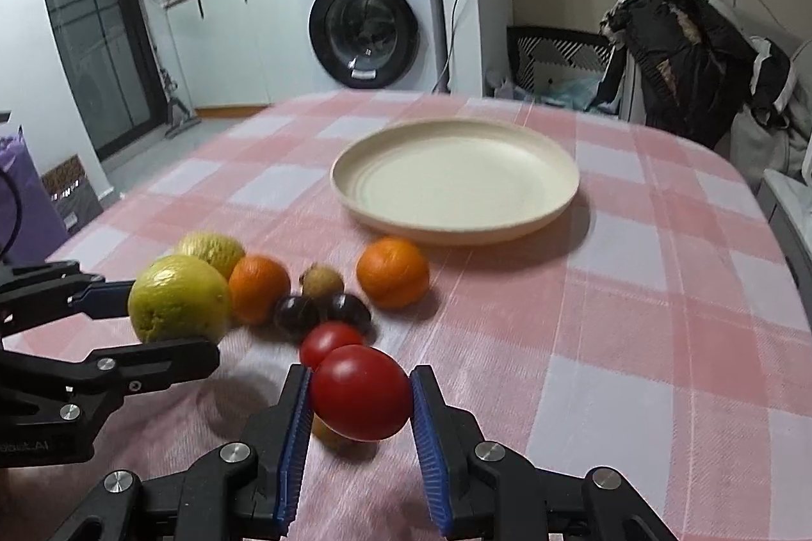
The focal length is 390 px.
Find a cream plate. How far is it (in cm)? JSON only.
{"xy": [431, 182], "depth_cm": 31.0}
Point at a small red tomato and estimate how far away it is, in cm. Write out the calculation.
Location: (360, 393)
Opposite edges: (321, 362), (403, 426)
Size in the image = sqrt((403 - 321)^2 + (426 - 362)^2) = 104 px
Actual size ≈ 2.7 cm
Distance from the camera = focal length * actual size / size in the image = 390 * 2.7 / 104 = 10.1 cm
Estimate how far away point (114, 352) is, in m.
0.12
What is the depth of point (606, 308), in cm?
19.0
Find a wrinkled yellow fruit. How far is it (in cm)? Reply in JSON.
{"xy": [179, 298], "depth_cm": 14.3}
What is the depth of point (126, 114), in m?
1.90
